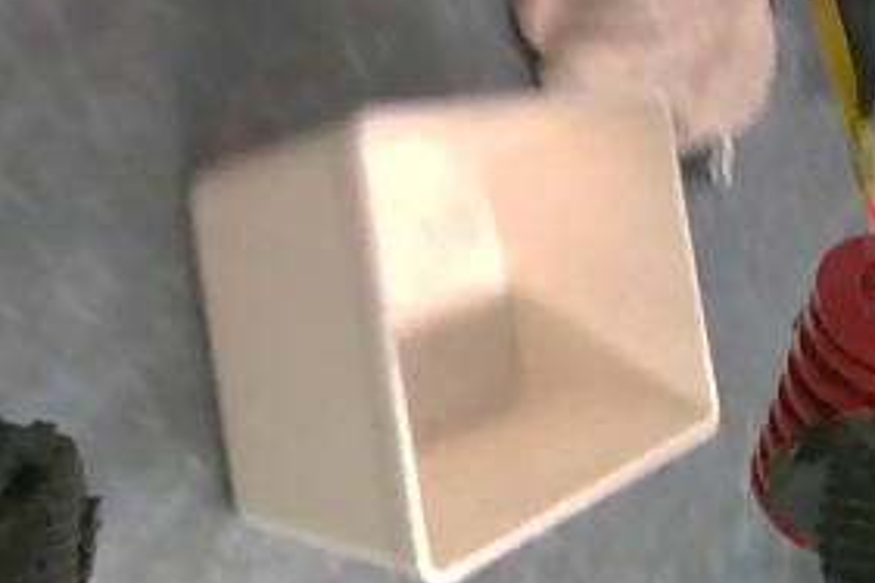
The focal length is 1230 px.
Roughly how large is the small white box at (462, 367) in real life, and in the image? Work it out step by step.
Real size ≈ 11.2 cm
Endpoints: (419, 104), (494, 559)
Size in the image = √((494 − 419)² + (559 − 104)²) = 461 px
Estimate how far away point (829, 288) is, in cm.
19.5
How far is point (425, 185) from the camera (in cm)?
40.3
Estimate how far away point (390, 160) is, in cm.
39.2
